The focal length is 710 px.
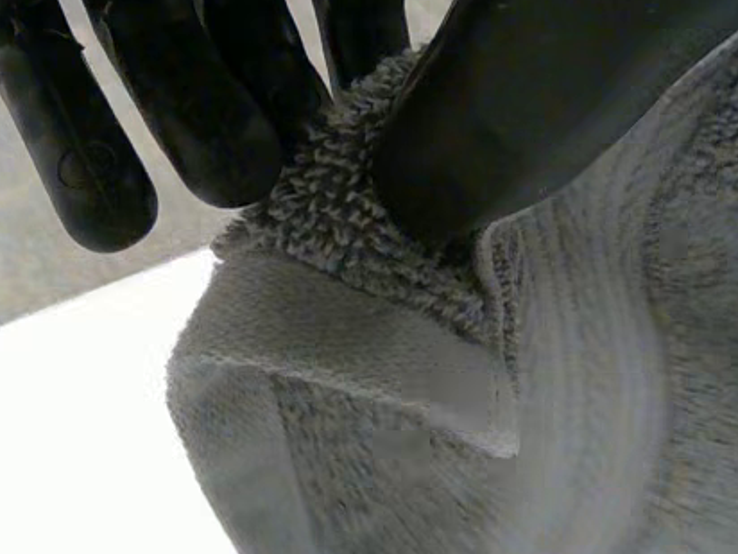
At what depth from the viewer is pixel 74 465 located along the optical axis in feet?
1.443

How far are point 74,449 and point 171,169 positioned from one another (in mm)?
308

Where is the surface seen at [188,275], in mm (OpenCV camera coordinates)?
(-171, -2, 658)

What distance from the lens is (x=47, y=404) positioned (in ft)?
1.681

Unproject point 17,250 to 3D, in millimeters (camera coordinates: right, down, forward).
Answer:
(-336, -25, 647)

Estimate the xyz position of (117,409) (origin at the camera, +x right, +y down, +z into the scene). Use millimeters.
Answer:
(-175, 92, 482)

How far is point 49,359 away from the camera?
0.572 meters

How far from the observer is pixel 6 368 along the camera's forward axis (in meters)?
0.579

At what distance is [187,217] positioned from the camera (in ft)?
2.288

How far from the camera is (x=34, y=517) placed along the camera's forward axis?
0.405m

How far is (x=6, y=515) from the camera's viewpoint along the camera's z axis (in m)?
0.413

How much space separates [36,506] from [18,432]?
9.3 centimetres

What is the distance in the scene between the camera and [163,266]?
27.38 inches

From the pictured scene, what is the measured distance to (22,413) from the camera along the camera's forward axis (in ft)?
1.668
